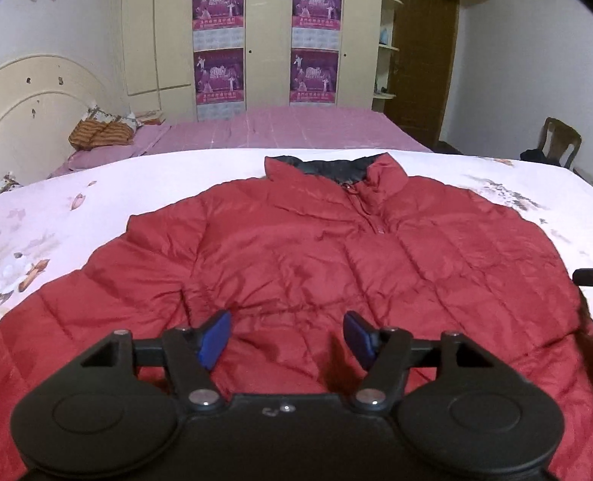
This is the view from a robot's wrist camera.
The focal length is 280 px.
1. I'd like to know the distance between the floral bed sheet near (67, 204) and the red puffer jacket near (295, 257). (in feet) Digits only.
1.1
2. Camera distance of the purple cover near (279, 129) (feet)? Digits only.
4.6
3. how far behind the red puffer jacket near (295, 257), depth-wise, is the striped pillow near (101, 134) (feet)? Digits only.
3.4
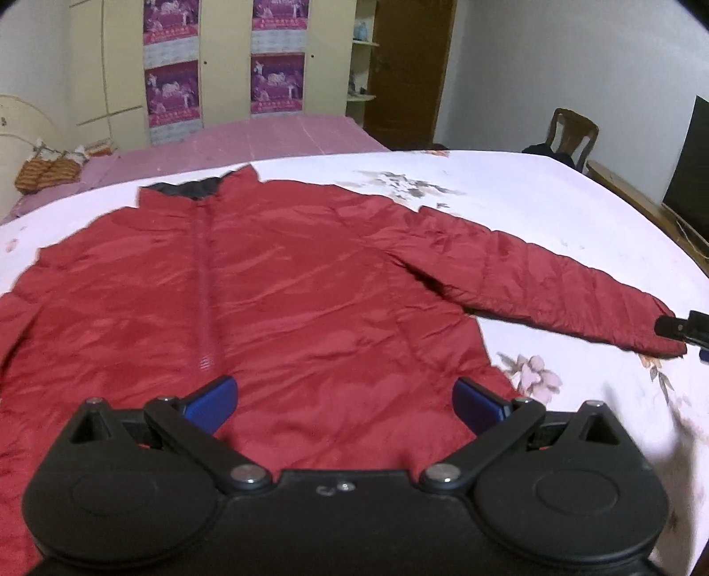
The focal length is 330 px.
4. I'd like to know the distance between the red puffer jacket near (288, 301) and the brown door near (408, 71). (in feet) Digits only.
10.7
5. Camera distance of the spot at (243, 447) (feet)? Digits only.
0.6
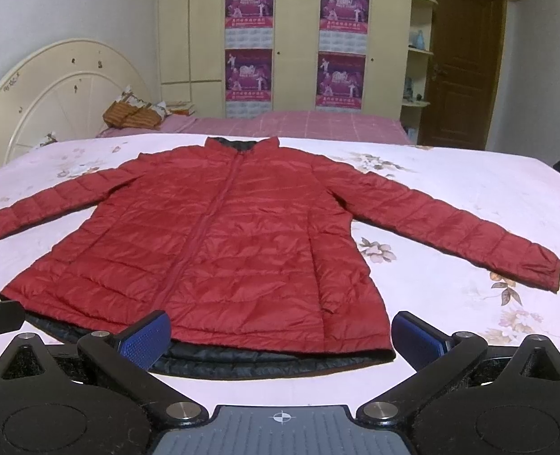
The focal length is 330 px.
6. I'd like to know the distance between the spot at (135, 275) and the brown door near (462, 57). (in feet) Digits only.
11.6
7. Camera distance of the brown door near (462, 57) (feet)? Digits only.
8.9
